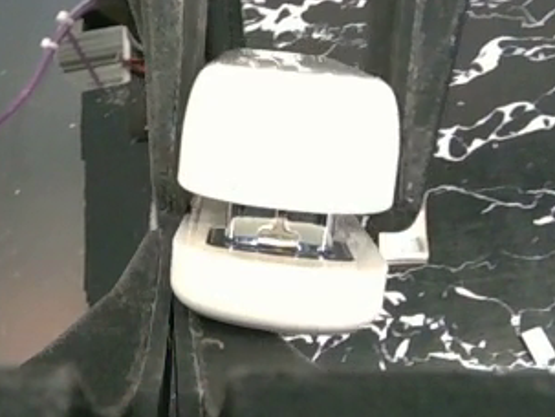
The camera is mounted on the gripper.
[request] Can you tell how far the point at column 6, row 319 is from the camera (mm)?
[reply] 520 millimeters
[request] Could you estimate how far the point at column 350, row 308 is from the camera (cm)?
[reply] 9.3 centimeters
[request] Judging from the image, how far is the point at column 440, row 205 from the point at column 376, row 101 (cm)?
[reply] 41.7 centimeters
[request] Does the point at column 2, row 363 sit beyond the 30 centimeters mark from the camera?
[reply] yes
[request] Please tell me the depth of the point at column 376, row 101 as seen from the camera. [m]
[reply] 0.098 meters
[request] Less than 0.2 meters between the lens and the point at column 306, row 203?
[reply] yes
